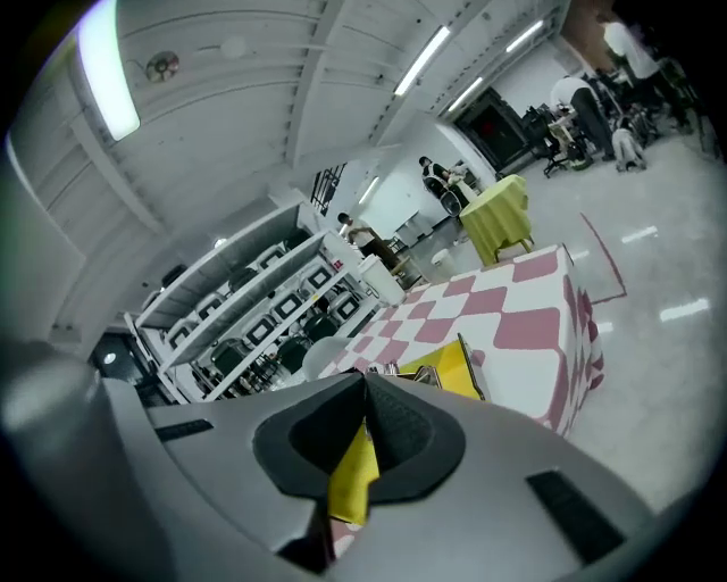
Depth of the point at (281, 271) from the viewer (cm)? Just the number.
158.5
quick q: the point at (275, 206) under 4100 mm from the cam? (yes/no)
Yes
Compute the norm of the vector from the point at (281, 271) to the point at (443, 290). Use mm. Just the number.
1560
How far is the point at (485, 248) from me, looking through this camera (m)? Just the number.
1.272
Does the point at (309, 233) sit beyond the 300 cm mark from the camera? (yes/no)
No
